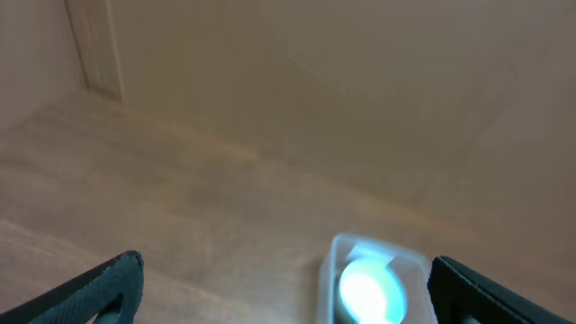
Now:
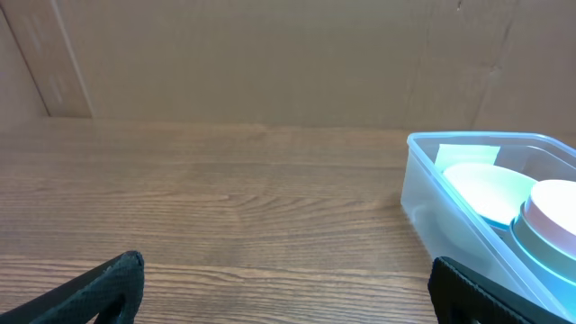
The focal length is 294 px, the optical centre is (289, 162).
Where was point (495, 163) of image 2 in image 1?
[388, 264]
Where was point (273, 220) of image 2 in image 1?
[233, 256]
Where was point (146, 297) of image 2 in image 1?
[143, 297]
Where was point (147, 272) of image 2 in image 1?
[145, 275]
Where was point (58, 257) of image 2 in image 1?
[93, 251]
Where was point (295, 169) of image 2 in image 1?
[263, 212]
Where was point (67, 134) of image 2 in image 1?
[99, 119]
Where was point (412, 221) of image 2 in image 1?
[321, 284]
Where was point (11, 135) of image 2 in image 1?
[56, 108]
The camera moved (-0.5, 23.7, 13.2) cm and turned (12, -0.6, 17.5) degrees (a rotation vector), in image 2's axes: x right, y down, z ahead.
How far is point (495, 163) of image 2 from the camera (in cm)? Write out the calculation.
In image 1: (388, 264)
Lens distortion: small
Without the rotation = (388, 264) rotated by (-12, 0.6, -17.5) degrees = (439, 299)
Parallax in y = 299 - 163 = 136 px
Pixels from centre = 299 - 162 = 137 px
Depth = (focal length × move down - pixels from centre × move ahead) / parallax = (294 × 23.7 - 137 × 13.2) / 136 = (6967.8 - 1808.4) / 136 = 5159.4 / 136 = 37.9 cm
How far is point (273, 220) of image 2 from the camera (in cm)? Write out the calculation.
In image 1: (233, 256)
Lens distortion: small
Without the rotation = (233, 256) rotated by (-12, 0.6, -17.5) degrees = (275, 343)
Parallax in y = 343 - 220 = 123 px
Pixels from centre = 343 - 162 = 181 px
Depth = (focal length × move down - pixels from centre × move ahead) / parallax = (294 × 23.7 - 181 × 13.2) / 123 = (6967.8 - 2389.2) / 123 = 4578.6 / 123 = 37.2 cm
